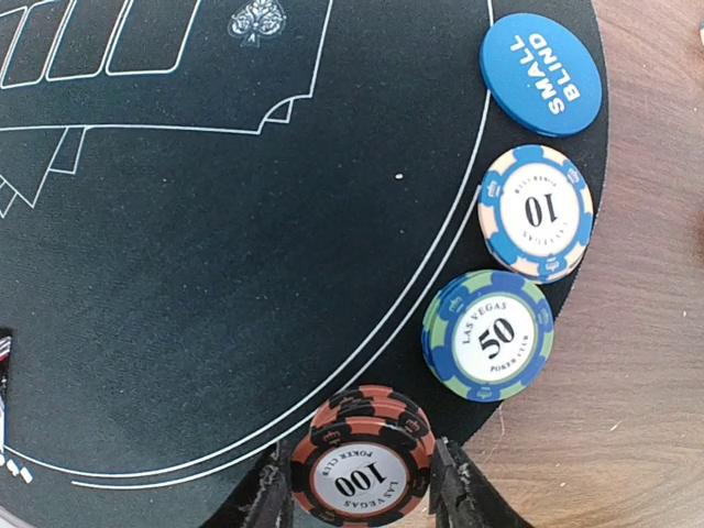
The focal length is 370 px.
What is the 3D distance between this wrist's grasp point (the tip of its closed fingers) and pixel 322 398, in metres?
0.025

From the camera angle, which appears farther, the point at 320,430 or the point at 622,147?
the point at 622,147

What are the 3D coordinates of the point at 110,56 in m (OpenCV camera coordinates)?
(-0.094, -0.078, 0.106)

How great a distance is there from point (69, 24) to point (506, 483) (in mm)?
259

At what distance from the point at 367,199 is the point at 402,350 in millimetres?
47

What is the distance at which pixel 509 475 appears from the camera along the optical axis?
0.117m

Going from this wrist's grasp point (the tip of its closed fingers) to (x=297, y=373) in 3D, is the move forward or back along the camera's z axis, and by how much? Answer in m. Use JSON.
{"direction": "forward", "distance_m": 0.018}

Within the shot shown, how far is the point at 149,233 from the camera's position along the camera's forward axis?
0.108 metres

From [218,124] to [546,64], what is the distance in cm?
11.3

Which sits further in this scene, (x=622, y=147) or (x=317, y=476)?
(x=622, y=147)

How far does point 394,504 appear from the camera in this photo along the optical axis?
0.294 feet

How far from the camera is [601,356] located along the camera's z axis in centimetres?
11.7

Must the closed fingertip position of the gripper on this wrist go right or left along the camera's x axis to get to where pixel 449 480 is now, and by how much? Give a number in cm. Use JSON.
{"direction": "right", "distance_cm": 1.9}

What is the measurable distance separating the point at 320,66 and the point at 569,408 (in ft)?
0.489

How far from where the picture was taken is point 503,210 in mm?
101

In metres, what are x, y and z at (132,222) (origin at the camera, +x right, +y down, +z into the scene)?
(-0.074, -0.013, 0.108)

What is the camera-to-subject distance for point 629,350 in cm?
11.7

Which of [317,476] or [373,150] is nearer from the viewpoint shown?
[317,476]

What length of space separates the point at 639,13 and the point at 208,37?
0.623 feet

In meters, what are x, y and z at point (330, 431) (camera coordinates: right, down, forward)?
(-0.007, 0.044, 0.089)

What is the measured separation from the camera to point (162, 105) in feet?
0.351

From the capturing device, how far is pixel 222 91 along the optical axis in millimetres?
108

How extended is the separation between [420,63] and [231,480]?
0.512 ft

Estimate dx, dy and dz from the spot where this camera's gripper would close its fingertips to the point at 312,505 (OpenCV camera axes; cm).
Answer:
(-1.4, 1.4, -0.3)

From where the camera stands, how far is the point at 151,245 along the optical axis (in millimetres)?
108
